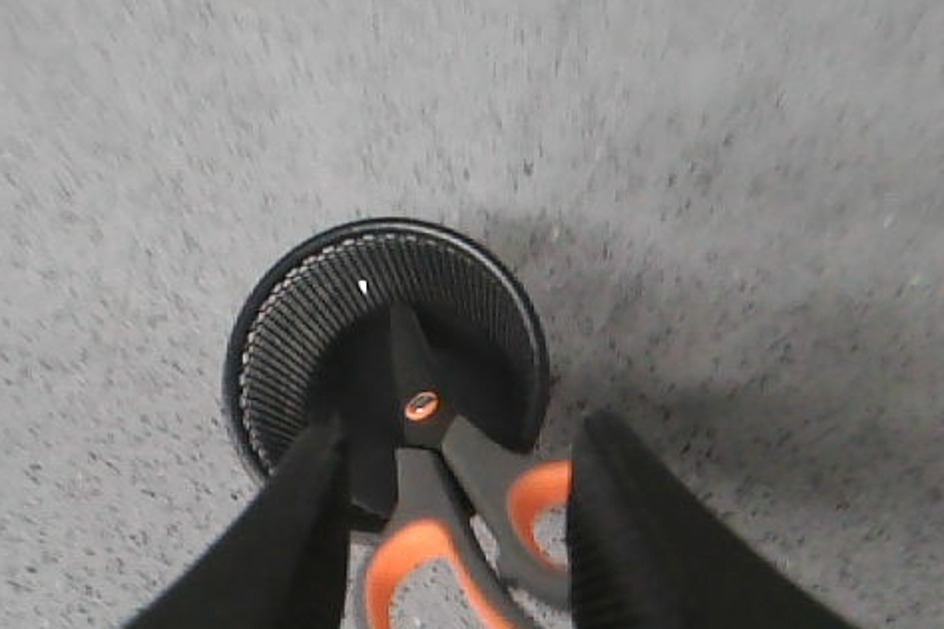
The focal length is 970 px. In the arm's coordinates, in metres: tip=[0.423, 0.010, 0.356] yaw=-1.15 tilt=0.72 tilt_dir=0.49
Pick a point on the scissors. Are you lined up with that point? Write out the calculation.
Scissors: pixel (447, 456)
Spot straight below the gripper: (497, 541)
Offset right in the picture ≈ -0.013 m
Offset up in the picture ≈ 0.022 m
Picture right, in the arm's axes = (cos(yaw), sin(yaw)) = (cos(-1.15), sin(-1.15)) = (0.408, -0.913)
Picture up, in the arm's axes = (-sin(yaw), cos(yaw)) = (0.913, 0.408)
Move = offset right · picture right + offset up · picture up = -0.013 · (0.408, -0.913) + 0.022 · (0.913, 0.408) = (0.015, 0.021) m
Target = tip + move = (0.423, 0.010) + (0.015, 0.021) = (0.438, 0.031) m
Distance to move = √(0.015² + 0.021²) = 0.026 m
Lined up (within 0.02 m)? 0.026 ≥ 0.02, so no
